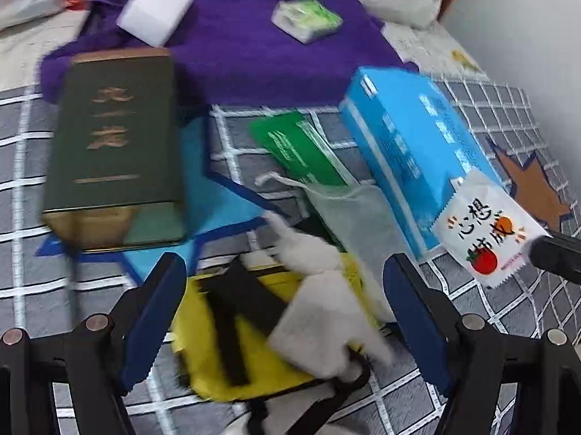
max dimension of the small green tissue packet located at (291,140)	7.7 cm
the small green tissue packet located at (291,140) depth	25.3 cm
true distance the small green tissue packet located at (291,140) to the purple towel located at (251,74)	6.1 cm
